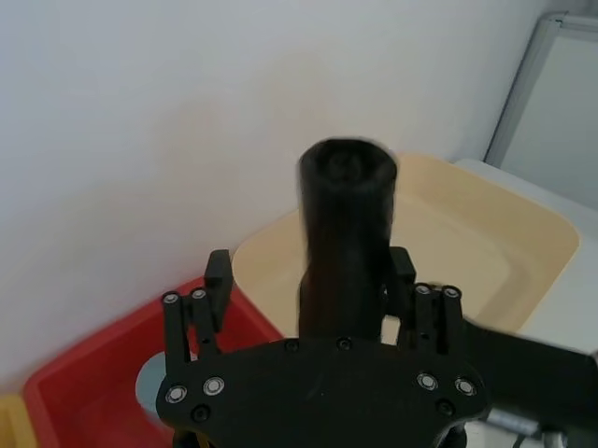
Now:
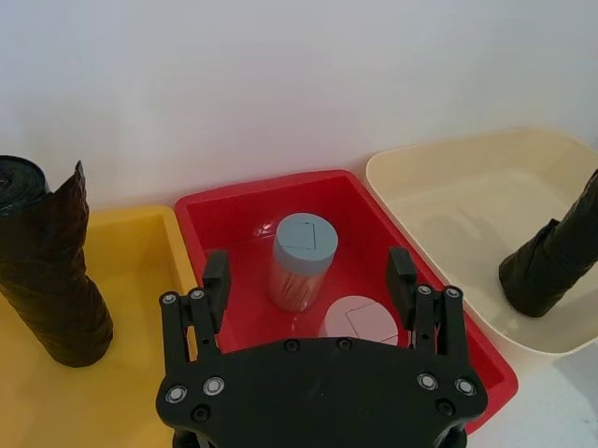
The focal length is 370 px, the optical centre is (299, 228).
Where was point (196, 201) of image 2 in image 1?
[49, 372]
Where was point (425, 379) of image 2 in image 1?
on the gripper
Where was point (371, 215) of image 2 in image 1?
[244, 316]
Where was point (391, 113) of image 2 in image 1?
[239, 204]
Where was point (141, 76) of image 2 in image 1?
out of view
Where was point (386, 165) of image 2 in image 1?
[256, 248]
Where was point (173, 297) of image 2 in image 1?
on the gripper
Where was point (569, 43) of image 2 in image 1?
[389, 84]
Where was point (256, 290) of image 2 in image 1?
[149, 434]
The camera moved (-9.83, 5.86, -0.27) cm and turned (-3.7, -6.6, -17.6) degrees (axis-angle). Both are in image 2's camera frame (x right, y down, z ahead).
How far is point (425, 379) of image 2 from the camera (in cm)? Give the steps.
In image 1: it moves with the camera, so can't triangulate
Depth ~ 10.0 cm
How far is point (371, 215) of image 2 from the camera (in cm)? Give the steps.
In image 1: (244, 316)
Lens distortion: small
Corrected for the turn = (244, 316) rotated by (3.7, 6.6, 17.6) degrees = (267, 277)
Parallax in x = 267 - 371 = -104 px
Pixels from centre = 267 - 299 = -32 px
Depth = (focal length * move right - pixels from centre * move ahead) / parallax = (370 * (-9.83) - (-32) * (-0.27)) / (-104) = (-3637.1 - 8.64) / (-104) = -3645.74 / (-104) = 35.1 cm
